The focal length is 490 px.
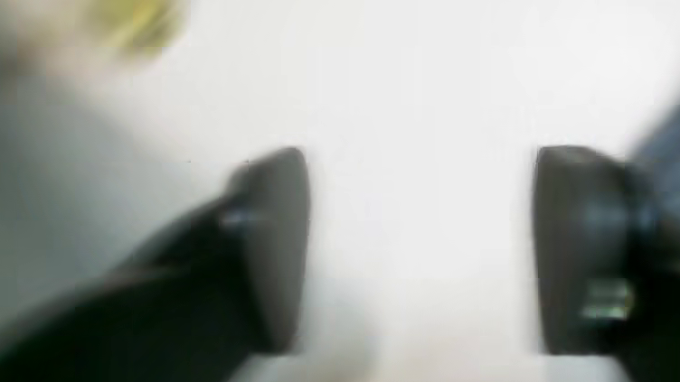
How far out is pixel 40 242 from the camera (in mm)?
555

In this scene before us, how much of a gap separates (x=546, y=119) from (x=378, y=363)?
0.20 metres

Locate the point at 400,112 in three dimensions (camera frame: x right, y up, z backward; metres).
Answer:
(0.038, 0.048, -0.300)

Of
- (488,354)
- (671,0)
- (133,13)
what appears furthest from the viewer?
(133,13)

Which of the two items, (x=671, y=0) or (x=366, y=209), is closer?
(x=671, y=0)

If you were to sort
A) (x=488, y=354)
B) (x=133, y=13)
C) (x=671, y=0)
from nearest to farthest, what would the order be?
(x=671, y=0)
(x=488, y=354)
(x=133, y=13)

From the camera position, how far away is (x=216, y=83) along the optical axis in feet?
1.38

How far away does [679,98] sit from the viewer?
205mm

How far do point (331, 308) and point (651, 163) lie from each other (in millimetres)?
232

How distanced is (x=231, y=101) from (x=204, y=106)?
1.37 inches

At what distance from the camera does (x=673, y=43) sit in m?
0.20

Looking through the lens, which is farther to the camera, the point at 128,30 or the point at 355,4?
the point at 128,30

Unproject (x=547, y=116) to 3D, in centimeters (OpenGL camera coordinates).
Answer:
(10.8, 3.9, -24.3)

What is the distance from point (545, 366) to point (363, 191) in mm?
155

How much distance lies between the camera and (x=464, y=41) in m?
0.27

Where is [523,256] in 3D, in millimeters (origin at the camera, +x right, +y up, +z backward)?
(101, -37, -258)

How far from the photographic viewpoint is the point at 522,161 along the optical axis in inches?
9.99

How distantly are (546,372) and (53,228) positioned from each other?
0.50 metres

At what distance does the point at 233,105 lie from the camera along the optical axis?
408mm

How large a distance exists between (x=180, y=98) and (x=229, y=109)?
0.07 metres

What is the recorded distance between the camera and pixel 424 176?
295 millimetres

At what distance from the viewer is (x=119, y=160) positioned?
0.53 meters
